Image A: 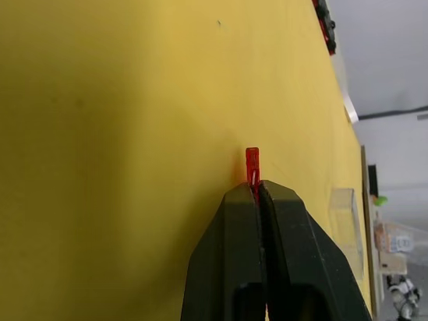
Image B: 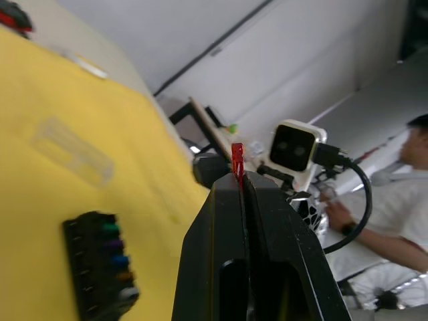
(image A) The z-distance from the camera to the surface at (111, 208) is 2.6 inches.
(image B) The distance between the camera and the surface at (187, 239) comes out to 2.6 inches.
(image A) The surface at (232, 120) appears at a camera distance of 4.7 inches.
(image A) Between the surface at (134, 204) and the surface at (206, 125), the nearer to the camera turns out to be the surface at (134, 204).
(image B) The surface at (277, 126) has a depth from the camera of 10.7 inches.
